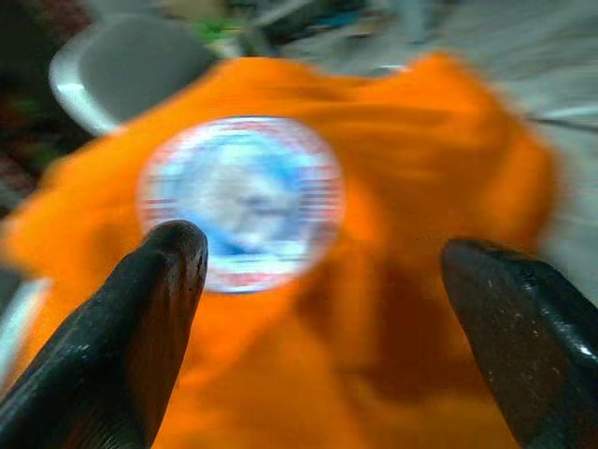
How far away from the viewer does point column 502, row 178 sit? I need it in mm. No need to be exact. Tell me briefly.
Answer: That's 196 millimeters.
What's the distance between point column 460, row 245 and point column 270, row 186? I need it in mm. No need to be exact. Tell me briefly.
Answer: My estimate is 97 millimeters.
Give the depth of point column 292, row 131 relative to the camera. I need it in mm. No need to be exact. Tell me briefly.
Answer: I'd say 181 millimeters.
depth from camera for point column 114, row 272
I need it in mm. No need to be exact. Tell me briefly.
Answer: It's roughly 74 millimeters from the lens.
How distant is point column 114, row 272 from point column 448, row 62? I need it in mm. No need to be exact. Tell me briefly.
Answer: They're about 237 millimeters apart.
